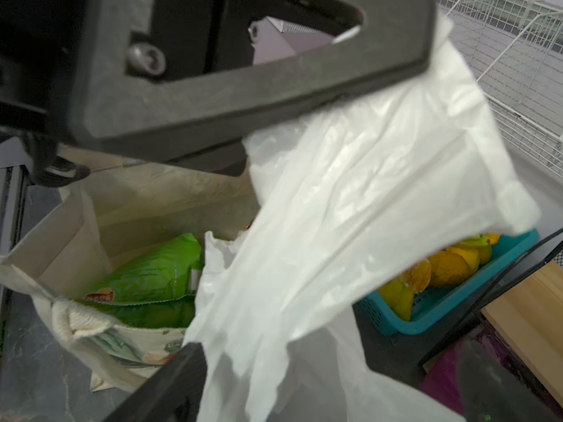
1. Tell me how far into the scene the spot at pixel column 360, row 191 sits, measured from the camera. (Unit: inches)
2.6 inches.
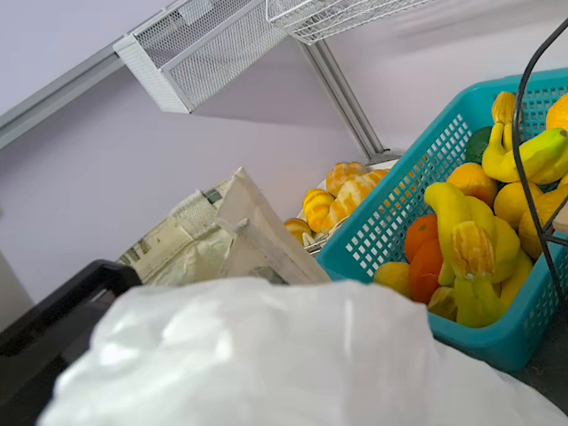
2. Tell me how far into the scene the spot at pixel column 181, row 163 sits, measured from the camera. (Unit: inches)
29.6 inches.
